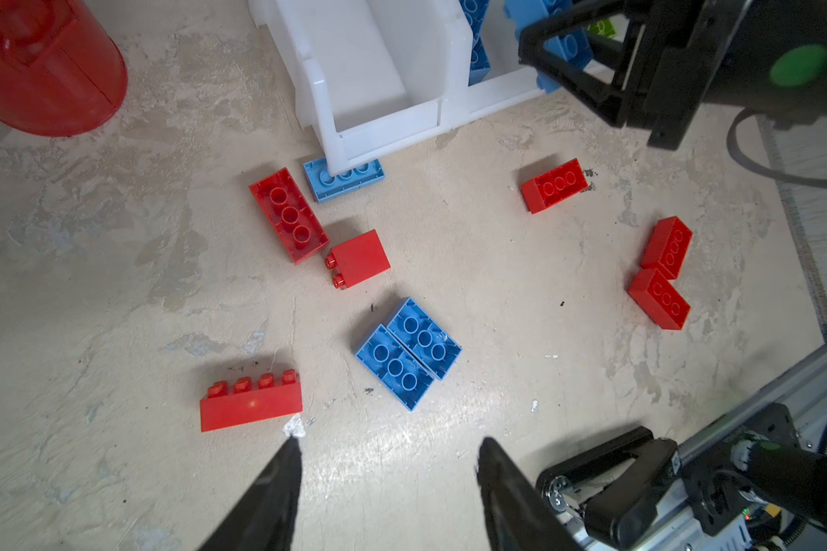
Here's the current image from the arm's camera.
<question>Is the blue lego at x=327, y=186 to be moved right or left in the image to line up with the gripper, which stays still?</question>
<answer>right</answer>
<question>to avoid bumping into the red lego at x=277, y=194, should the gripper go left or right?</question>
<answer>right</answer>
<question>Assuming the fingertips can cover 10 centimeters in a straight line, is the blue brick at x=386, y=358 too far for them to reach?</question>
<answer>yes</answer>
